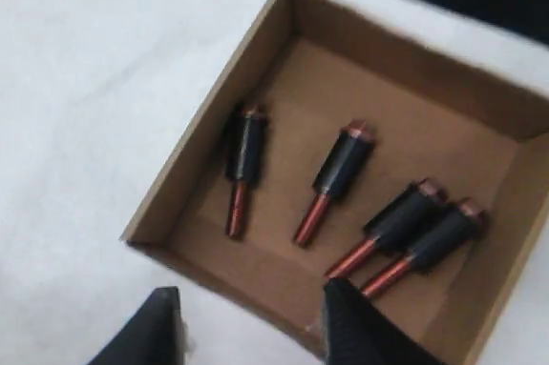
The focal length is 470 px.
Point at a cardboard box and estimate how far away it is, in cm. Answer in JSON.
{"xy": [454, 123], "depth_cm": 27.2}
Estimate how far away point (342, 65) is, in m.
0.282
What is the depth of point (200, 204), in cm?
27.2
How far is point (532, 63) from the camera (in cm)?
27.7
